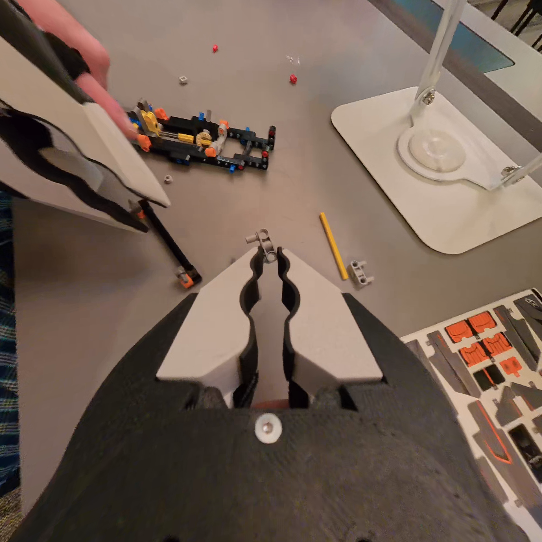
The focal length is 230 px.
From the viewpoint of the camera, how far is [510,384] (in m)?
0.18

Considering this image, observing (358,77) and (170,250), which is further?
(358,77)

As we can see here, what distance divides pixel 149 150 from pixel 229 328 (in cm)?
25.4

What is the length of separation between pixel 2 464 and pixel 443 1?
35.23 inches

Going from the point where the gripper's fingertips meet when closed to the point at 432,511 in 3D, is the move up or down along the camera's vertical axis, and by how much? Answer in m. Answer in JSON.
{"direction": "down", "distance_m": 0.056}

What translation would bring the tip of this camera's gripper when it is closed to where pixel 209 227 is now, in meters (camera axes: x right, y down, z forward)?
(-0.061, -0.027, 0.068)

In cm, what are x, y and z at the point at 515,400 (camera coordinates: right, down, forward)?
(18.7, 9.9, 17.3)

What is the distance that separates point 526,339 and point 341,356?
0.23m

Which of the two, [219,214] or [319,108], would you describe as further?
[319,108]

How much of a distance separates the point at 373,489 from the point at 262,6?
59.7cm

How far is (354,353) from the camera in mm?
71

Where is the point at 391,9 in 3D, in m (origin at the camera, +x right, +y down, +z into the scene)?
(0.214, -0.463, 0.402)

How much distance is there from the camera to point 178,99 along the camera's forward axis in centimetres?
28.7

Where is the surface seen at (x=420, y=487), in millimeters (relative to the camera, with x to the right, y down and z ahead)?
(27, 40, 42)

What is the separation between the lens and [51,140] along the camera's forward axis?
156 millimetres

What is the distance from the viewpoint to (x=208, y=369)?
6.5cm

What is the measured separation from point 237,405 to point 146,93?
371mm

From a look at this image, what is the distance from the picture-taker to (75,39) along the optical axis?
134 millimetres

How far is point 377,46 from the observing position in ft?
1.17

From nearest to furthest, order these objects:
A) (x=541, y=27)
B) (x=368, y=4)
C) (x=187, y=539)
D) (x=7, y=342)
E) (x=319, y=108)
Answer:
1. (x=187, y=539)
2. (x=7, y=342)
3. (x=319, y=108)
4. (x=368, y=4)
5. (x=541, y=27)

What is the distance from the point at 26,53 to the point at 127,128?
0.06 m

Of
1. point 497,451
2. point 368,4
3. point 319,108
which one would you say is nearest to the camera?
point 497,451

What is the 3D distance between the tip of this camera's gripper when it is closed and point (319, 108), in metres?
0.25

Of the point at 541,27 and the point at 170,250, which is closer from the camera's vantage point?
the point at 170,250

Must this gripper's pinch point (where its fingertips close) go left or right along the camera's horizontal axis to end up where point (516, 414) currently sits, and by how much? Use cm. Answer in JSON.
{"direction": "right", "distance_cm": 18.2}

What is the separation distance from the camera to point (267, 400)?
0.17m

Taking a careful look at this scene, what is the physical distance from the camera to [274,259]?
0.496 ft
